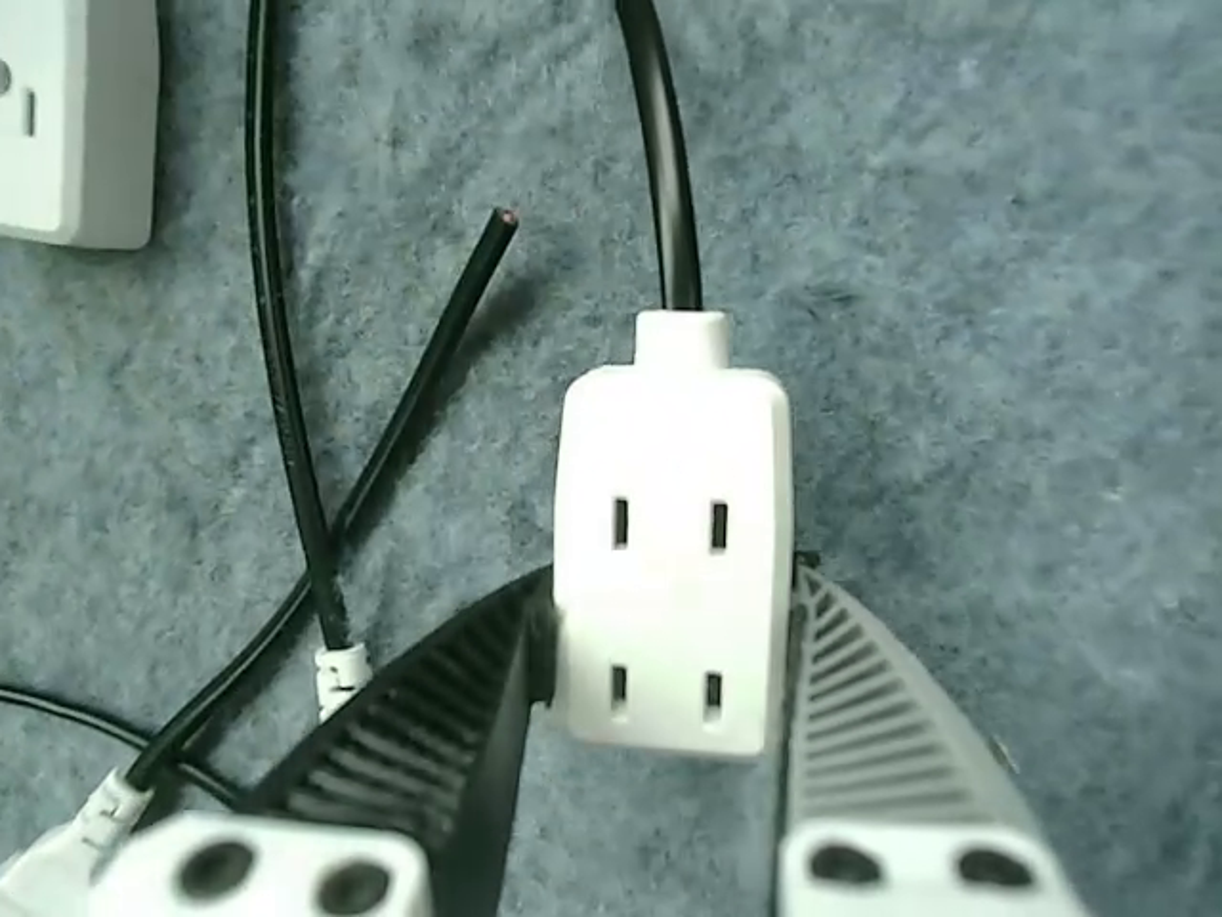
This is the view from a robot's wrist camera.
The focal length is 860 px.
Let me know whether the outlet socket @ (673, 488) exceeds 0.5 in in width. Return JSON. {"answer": true}
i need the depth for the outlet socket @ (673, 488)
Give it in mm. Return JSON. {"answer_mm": 106}
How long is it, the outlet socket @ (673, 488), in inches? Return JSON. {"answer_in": 2.2}
